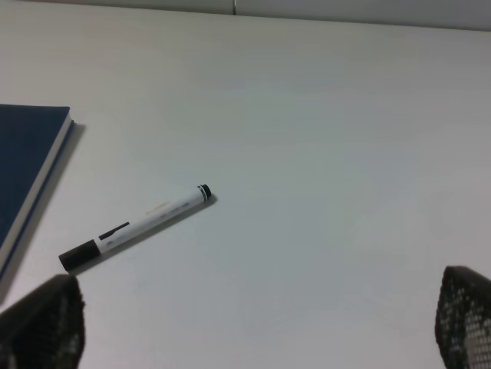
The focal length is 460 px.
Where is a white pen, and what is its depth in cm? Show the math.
Pixel: (89, 250)
Opposite edges: (63, 264), (209, 190)
Apparent size = sqrt((209 - 63)**2 + (264 - 190)**2) = 164 px
Physical size ~ 14.2 cm
Distance = focal length * physical size / apparent size = 460 * 14.2 / 164 = 39.8 cm
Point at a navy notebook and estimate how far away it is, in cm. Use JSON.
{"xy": [33, 131], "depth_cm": 47.6}
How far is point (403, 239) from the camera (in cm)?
41.5
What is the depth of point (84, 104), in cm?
53.7
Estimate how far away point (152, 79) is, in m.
0.57
